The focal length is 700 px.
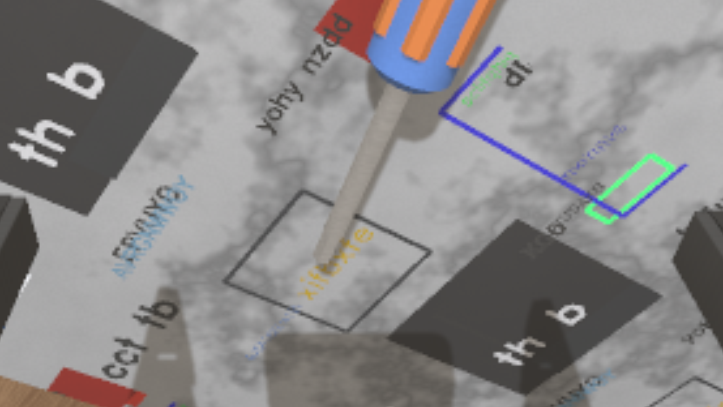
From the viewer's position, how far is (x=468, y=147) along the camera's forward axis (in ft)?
0.63

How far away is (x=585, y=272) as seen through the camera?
0.756 feet

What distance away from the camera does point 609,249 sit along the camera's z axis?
22.4 centimetres

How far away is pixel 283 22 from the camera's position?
160mm

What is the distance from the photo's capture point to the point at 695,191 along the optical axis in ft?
0.69

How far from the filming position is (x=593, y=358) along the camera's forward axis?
0.26 metres
